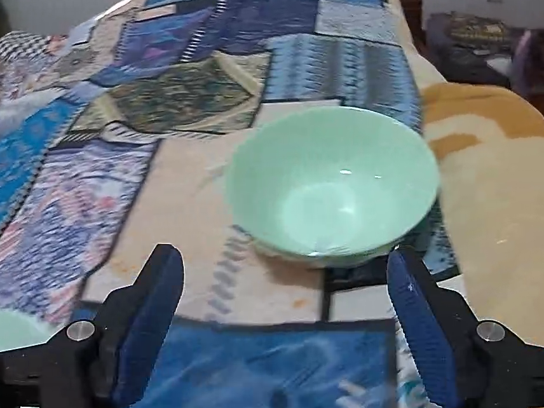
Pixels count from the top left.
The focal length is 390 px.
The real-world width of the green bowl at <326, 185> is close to 14.1 centimetres.
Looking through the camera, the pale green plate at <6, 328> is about 20.3 centimetres away.
